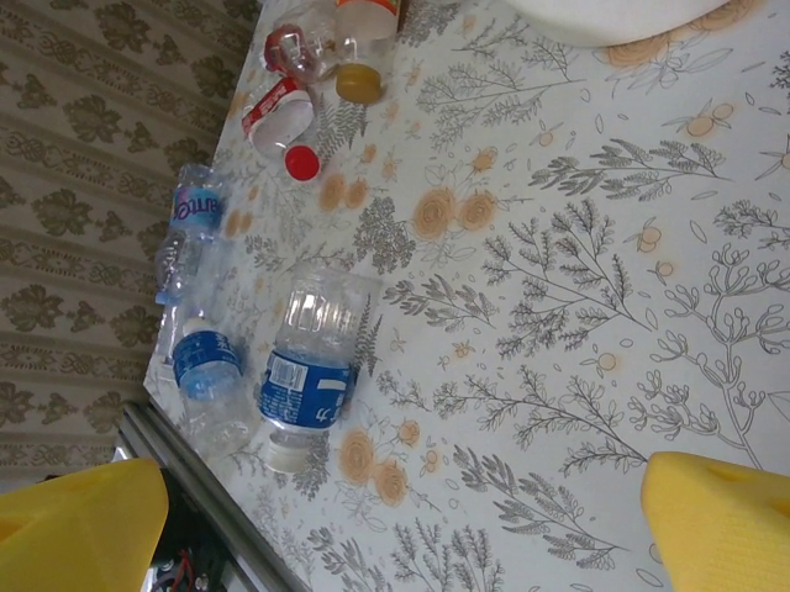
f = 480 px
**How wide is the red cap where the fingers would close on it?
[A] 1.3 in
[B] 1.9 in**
A

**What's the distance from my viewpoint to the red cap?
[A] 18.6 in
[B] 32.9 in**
A

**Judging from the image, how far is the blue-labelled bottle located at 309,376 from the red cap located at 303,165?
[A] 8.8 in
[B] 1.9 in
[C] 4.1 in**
A

